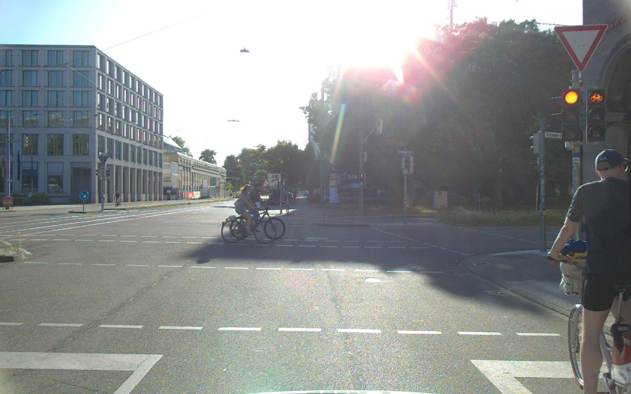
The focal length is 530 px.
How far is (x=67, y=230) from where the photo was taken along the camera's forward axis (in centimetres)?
2086

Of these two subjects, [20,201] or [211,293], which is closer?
[211,293]

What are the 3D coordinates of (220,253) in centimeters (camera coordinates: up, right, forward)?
(-149, -260, 1379)

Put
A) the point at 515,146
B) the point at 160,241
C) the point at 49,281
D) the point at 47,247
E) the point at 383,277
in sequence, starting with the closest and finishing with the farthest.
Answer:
the point at 49,281, the point at 383,277, the point at 47,247, the point at 160,241, the point at 515,146

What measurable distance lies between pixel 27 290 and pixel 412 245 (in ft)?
36.9

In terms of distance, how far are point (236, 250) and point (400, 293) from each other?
672cm

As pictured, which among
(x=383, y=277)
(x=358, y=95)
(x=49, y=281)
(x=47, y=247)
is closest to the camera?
(x=49, y=281)

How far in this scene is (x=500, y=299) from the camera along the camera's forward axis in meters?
8.35

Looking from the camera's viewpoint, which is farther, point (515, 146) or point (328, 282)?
point (515, 146)

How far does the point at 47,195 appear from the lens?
242 ft

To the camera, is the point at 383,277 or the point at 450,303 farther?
the point at 383,277

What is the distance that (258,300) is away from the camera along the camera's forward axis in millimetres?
7949

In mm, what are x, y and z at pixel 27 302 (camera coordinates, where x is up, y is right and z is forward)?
(-1432, -4060, 7337)

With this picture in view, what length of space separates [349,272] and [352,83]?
131 feet

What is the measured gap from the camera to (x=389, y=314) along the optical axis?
7.18 meters

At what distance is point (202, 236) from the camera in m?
18.4

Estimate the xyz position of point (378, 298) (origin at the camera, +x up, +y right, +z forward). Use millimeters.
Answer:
(-1543, 893, 8195)

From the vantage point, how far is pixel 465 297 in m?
8.49

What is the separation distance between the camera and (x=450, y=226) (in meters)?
24.0

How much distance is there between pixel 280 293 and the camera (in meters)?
8.54

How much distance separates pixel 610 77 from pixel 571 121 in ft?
20.3

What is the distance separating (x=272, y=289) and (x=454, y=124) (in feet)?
116

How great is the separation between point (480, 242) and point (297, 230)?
24.6 ft
